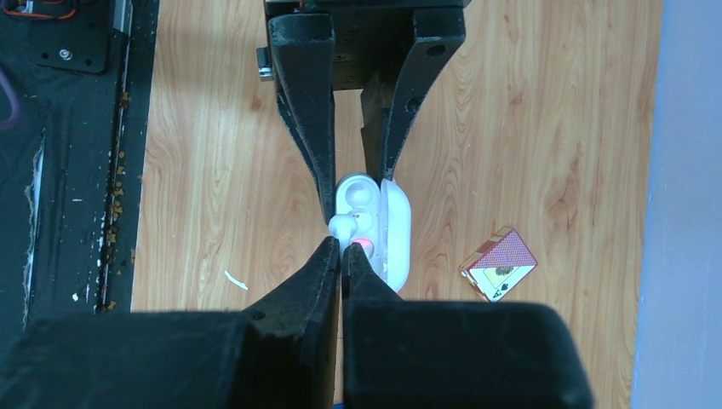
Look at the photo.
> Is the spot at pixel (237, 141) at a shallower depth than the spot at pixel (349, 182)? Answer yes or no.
No
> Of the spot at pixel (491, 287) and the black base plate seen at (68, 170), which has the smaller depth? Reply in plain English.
The black base plate seen at (68, 170) is closer to the camera.
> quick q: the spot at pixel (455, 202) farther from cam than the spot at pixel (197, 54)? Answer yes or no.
Yes
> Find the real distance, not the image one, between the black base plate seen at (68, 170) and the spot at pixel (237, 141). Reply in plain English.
About 17.9 centimeters, straight-line.
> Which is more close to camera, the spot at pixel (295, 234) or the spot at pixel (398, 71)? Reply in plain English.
Looks like the spot at pixel (398, 71).
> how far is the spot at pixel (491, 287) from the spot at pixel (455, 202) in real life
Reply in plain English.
About 12.2 centimeters.
